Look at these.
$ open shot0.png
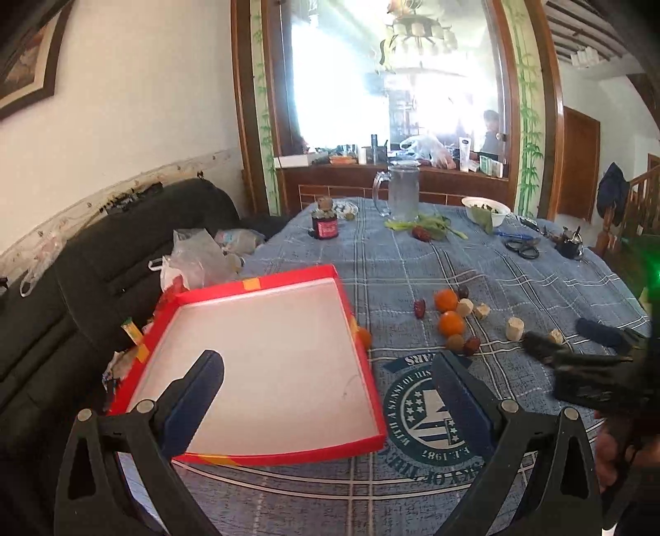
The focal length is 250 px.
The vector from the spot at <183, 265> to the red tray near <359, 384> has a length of 71.6 centimetres.
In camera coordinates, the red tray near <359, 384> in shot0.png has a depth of 21.3 centimetres.
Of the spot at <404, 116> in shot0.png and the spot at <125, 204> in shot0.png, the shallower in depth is the spot at <125, 204> in shot0.png.
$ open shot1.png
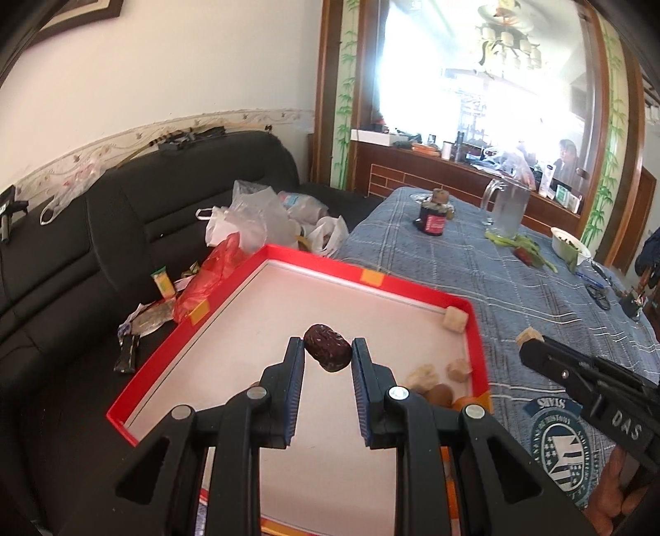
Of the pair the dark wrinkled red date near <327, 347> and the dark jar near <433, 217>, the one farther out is the dark jar.
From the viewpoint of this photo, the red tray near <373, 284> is 29.1 centimetres away.
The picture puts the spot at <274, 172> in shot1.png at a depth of 113.0 centimetres.
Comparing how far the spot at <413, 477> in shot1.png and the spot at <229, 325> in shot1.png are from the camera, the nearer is the spot at <413, 477> in shot1.png.
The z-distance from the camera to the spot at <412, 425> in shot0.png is 19.4 centimetres.
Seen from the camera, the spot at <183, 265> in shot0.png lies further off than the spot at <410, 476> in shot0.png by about 56.9 centimetres.
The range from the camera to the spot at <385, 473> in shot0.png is 15.5 centimetres.
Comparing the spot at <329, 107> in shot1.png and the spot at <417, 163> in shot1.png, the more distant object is the spot at <329, 107> in shot1.png.
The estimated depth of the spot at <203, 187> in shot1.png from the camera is 84.9 centimetres.
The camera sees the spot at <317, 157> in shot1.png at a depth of 137.6 centimetres.
